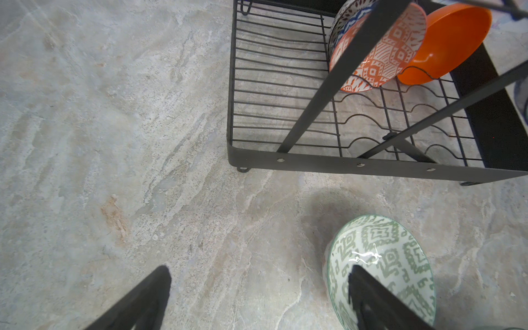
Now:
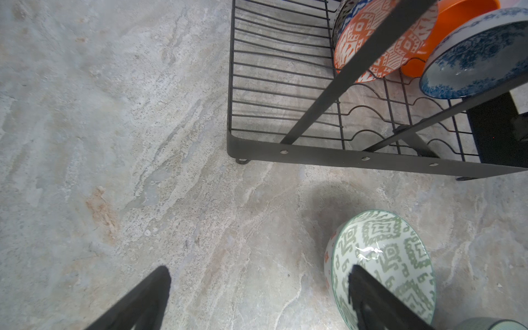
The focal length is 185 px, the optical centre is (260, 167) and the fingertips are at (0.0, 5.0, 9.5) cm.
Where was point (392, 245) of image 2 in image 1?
[391, 251]
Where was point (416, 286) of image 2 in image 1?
[417, 291]
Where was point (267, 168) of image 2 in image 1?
[267, 176]
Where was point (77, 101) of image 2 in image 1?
[95, 119]
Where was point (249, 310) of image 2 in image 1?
[249, 313]
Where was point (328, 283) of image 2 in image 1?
[326, 288]
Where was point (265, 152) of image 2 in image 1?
[263, 160]
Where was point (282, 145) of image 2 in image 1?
[278, 153]
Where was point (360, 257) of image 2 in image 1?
[360, 261]
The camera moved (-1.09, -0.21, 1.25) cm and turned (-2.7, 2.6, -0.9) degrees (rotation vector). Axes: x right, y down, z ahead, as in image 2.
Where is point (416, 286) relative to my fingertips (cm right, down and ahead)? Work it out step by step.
Same point in image 1: (417, 291)
Lens distortion: small
Corrected for the turn = (417, 291) rotated by (2.7, -2.6, 0.9) degrees = (397, 277)
Shift in x = 397 - 416 = -19 px
Pixels from centre = 397 - 260 = 137 px
Depth = (focal length * move right - pixels from centre * move ahead) / shift = (185 * (-1.09) - 137 * 1.25) / (-19) = (-201.65 - 171.25) / (-19) = -372.9 / (-19) = 19.6 cm
Right of the camera ~ 16.7 cm
Down from the camera ~ 11.8 cm
Offset = (right, down, depth) - fingertips = (16.7, 11.8, 19.6) - (0.0, 5.0, 9.5) = (16.7, 6.8, 10.1) cm
Is that point where the fingertips would close? no
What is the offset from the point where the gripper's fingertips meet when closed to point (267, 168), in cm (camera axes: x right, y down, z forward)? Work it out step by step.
Same point in image 1: (267, 176)
Lens distortion: small
Corrected for the turn = (267, 176) rotated by (2.7, -2.6, 0.9) degrees = (259, 167)
Shift in x = 259 - 267 = -8 px, too small to triangulate
Estimated depth ~ 23.6 cm
Right of the camera = (x - centre x) * depth / focal length = (267 - 260) * 23.6 / 185 = 0.9 cm
Down from the camera = (y - centre y) * depth / focal length = (168 - 167) * 23.6 / 185 = 0.1 cm
Offset = (right, down, depth) - fingertips = (0.9, 0.1, 23.6) - (0.0, 5.0, 9.5) = (0.9, -4.9, 14.1) cm
Is that point where the fingertips would close? no
